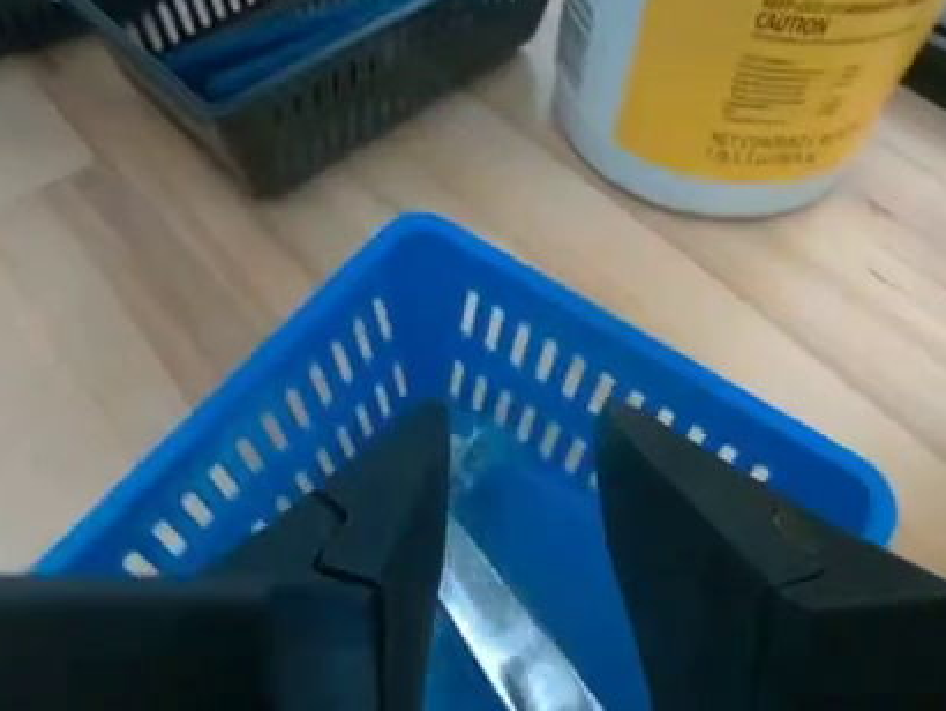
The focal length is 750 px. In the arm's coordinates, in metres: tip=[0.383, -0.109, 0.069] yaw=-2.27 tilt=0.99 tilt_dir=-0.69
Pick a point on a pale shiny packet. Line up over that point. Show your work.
Pale shiny packet: pixel (497, 619)
Going straight down, the gripper lands at: (513, 580)
Offset right in the picture ≈ -0.005 m
Offset up in the picture ≈ -0.012 m
Picture right, in the arm's axes = (cos(yaw), sin(yaw)) = (cos(-2.27), sin(-2.27)) = (-0.644, -0.765)
Picture up, in the arm's axes = (-sin(yaw), cos(yaw)) = (0.765, -0.644)
Move = offset right × picture right + offset up × picture up = -0.005 × (-0.644, -0.765) + (-0.012) × (0.765, -0.644) = (-0.006, 0.012) m
New position = tip + move = (0.383, -0.109) + (-0.006, 0.012) = (0.377, -0.097) m
Length of the move = √((-0.006)² + 0.012²) = 0.013 m
Already lined up (within 0.02 m)? 0.013 < 0.02, so yes
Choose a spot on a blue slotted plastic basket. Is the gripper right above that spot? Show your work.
Blue slotted plastic basket: pixel (425, 257)
Going straight down, the gripper lands at: (513, 580)
Offset right in the picture ≈ -0.021 m
Offset up in the picture ≈ 0.056 m
Picture right, in the arm's axes = (cos(yaw), sin(yaw)) = (cos(-2.27), sin(-2.27)) = (-0.644, -0.765)
Picture up, in the arm's axes = (-sin(yaw), cos(yaw)) = (0.765, -0.644)
Move = offset right × picture right + offset up × picture up = -0.021 × (-0.644, -0.765) + 0.056 × (0.765, -0.644) = (0.056, -0.020) m
New position = tip + move = (0.383, -0.109) + (0.056, -0.020) = (0.439, -0.129) m
Length of the move = √(0.056² + (-0.020)²) = 0.059 m
Lined up (within 0.02 m)? 0.059 ≥ 0.02, so no
